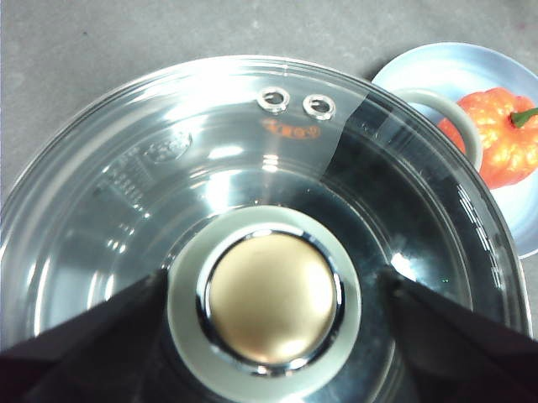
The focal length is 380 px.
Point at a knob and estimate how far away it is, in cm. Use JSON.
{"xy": [274, 300], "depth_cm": 11.6}
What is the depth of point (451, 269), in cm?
18.6
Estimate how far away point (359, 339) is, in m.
0.17
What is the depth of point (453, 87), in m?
0.36
